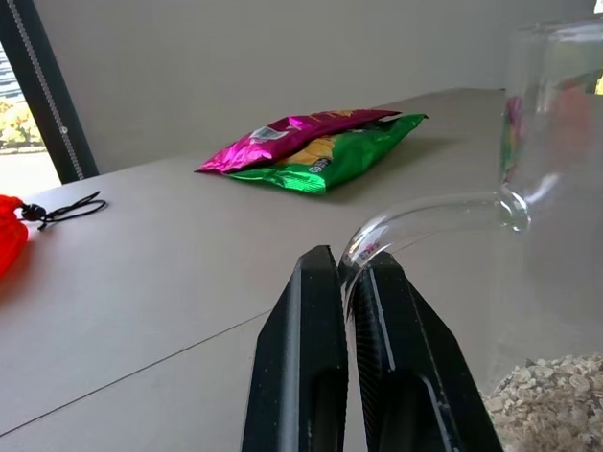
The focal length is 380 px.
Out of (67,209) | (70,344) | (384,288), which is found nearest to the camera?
(384,288)

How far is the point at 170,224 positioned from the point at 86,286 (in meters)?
0.094

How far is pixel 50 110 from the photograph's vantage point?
2.133ft

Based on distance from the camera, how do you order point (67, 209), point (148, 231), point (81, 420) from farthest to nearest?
point (67, 209) > point (148, 231) > point (81, 420)

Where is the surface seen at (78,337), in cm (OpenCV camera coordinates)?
(-12.0, 6.0, 20.0)

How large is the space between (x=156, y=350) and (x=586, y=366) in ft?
0.578

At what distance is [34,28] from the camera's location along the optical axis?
59.3 centimetres

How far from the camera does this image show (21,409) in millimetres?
159

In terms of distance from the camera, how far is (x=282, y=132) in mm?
399

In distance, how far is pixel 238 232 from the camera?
0.290 m

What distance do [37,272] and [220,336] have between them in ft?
0.601

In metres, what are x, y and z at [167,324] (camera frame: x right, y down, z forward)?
(-0.071, 0.052, 0.200)

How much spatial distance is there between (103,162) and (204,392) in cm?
68.8

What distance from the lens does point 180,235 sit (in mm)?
302

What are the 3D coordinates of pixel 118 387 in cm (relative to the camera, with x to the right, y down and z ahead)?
(-8.0, 7.1, 16.3)

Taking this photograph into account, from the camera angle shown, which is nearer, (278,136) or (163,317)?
(163,317)

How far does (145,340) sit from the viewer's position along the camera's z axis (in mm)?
190

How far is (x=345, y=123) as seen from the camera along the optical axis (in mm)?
415

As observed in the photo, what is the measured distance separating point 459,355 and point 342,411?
0.021 meters

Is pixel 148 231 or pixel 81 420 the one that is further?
pixel 148 231

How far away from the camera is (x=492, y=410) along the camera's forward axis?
0.418 ft

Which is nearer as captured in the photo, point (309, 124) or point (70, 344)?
point (70, 344)

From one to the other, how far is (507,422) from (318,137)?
316mm
